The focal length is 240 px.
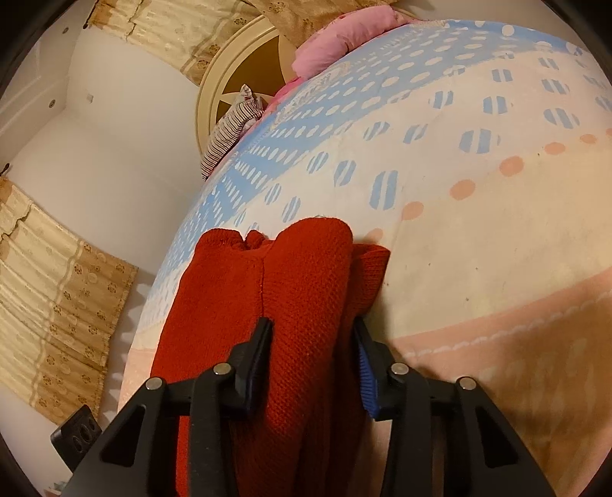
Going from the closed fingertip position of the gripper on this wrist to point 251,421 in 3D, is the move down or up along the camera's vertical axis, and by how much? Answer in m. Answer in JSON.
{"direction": "down", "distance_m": 0.022}

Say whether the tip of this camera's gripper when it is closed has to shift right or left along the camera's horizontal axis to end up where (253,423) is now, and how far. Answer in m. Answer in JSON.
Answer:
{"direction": "left", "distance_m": 0.021}

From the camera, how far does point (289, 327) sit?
0.314 feet

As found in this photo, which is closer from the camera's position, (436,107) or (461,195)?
(461,195)

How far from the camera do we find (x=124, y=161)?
1.62 meters

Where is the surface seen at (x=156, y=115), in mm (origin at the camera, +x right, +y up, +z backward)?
(-1267, 1234, -1361)

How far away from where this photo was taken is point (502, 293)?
68mm

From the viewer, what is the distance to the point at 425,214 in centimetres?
11.3

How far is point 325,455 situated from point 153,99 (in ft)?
7.21

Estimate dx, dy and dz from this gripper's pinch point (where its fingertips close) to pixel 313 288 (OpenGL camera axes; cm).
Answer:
(0.1, 2.5, 2.6)

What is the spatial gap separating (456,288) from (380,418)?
61mm

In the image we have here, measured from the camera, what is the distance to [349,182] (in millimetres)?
178

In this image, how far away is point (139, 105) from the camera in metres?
1.25

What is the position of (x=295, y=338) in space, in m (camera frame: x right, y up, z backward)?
(-0.005, -0.030, -0.092)

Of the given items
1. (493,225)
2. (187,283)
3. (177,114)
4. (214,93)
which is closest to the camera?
(493,225)

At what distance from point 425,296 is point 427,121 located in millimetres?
143

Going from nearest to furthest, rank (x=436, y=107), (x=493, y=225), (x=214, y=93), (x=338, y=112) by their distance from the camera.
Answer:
(x=493, y=225), (x=436, y=107), (x=338, y=112), (x=214, y=93)

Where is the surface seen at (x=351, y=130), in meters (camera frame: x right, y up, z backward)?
(0.047, 0.145, -0.224)

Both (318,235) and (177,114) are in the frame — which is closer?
(318,235)

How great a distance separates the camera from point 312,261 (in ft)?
0.37

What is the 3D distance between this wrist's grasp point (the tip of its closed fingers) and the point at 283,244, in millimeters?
51

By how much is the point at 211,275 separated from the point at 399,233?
146 millimetres

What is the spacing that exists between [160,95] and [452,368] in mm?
2144

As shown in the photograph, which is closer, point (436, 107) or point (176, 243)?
point (436, 107)

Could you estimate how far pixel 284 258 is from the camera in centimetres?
12.9

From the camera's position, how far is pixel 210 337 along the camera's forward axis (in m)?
0.14

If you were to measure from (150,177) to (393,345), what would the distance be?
2530mm
